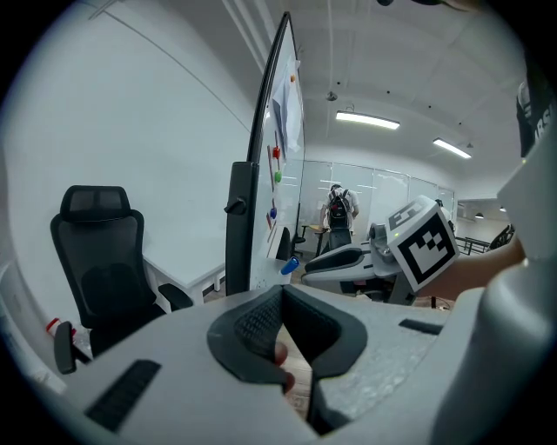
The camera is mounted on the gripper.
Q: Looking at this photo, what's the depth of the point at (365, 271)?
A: 12.9 cm or so.
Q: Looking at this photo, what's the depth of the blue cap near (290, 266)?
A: 21.5 cm or so.
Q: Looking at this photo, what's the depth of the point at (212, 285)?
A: 147.3 cm or so.
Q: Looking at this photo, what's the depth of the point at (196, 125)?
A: 89.0 cm or so.
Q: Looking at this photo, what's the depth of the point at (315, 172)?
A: 319.4 cm or so.
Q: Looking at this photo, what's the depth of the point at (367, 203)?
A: 293.7 cm or so.
